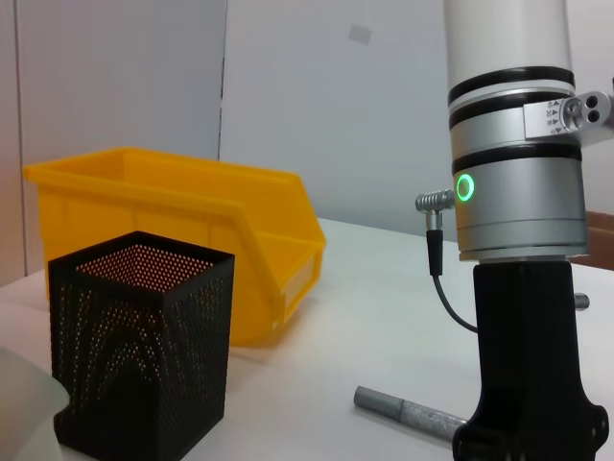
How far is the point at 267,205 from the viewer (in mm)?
549

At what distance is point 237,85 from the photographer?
2.896ft

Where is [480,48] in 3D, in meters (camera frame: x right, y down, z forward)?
(0.073, -0.075, 0.238)

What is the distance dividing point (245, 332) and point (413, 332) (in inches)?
6.41

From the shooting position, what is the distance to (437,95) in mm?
844

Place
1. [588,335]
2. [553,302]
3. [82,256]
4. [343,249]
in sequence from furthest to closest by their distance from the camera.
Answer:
[343,249] → [588,335] → [82,256] → [553,302]

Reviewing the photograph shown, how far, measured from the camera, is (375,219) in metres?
0.907

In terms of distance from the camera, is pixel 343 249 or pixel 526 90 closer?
pixel 526 90

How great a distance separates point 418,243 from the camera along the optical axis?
2.590 feet

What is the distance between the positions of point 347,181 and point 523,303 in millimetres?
678

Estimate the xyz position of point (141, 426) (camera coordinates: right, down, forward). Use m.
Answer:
(-0.083, 0.101, 0.306)

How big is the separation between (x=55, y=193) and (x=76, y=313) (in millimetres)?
187

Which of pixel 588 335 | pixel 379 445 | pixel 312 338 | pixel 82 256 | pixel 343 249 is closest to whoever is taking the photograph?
pixel 82 256

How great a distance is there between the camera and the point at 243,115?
2.932ft

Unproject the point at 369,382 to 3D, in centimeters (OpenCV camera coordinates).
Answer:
(5.1, 11.1, 43.5)

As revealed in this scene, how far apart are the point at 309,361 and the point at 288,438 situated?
98 mm

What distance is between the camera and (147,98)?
70.0 cm

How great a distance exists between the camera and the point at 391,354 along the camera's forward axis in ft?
1.577

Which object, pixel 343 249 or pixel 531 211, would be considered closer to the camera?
pixel 531 211

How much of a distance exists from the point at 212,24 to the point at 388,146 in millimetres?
305

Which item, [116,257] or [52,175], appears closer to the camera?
[116,257]

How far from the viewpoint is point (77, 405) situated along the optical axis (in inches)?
12.64

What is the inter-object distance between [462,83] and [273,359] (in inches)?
10.95
